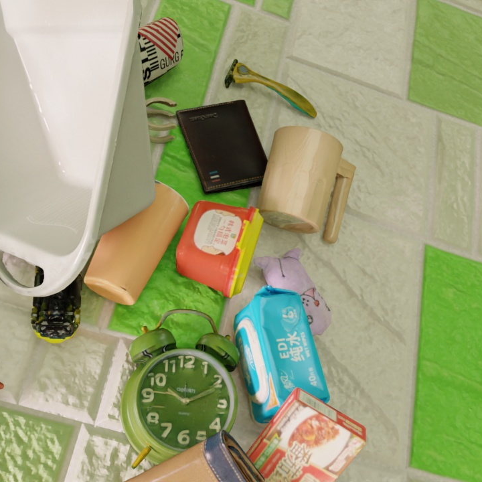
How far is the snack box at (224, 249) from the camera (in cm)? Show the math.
Edges: (253, 207), (224, 297)
Actual size ≈ 10.4 cm
Size in pixels = sqrt((253 - 224)^2 + (297 - 207)^2) = 95 px
Focal length ≈ 610 px
Distance from the camera = focal length * actual size / size in pixels = 610 * 10.4 / 95 = 66.8 cm
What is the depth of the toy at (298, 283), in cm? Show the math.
Edges: (278, 257), (316, 335)
Actual size ≈ 9.9 cm
Size in pixels = sqrt((316 - 278)^2 + (335 - 257)^2) = 87 px
Distance from the camera = focal length * actual size / size in pixels = 610 * 9.9 / 87 = 69.4 cm
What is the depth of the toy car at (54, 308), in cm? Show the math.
Edges: (42, 269), (36, 334)
Actual size ≈ 6.8 cm
Size in pixels = sqrt((42 - 36)^2 + (334 - 269)^2) = 65 px
Distance from the camera = focal length * actual size / size in pixels = 610 * 6.8 / 65 = 63.8 cm
